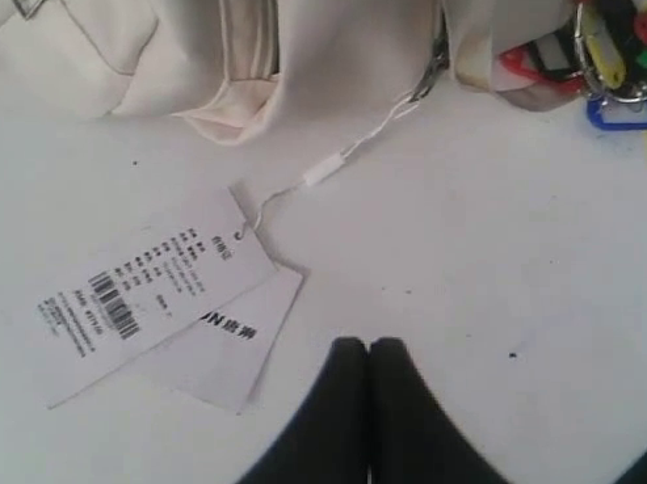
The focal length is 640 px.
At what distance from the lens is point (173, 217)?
0.30 metres

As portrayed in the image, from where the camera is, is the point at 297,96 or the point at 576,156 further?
the point at 576,156

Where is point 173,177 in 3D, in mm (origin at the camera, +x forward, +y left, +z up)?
(304, 69, 30)

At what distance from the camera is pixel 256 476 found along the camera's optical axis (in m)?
0.08

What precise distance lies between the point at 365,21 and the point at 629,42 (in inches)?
7.02

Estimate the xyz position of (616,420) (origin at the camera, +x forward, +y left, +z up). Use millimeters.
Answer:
(308, -140, -85)

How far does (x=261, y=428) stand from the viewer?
284 millimetres

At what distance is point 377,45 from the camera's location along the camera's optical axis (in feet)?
0.77

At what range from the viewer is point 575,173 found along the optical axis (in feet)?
1.10

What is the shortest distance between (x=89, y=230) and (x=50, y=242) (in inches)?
0.64

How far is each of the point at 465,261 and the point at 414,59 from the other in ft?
0.36

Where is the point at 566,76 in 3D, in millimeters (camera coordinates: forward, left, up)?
(332, -128, 87)

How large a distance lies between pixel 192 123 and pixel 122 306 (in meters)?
0.09

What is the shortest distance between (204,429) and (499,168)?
0.622ft

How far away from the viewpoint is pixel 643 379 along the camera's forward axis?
1.032 feet

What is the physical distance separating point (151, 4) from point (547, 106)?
21.9cm

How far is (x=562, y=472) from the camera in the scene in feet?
0.98

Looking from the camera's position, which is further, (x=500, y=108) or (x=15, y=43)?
(x=500, y=108)

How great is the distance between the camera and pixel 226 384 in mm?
286

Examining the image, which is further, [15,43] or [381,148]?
[381,148]

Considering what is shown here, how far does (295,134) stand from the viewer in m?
0.32
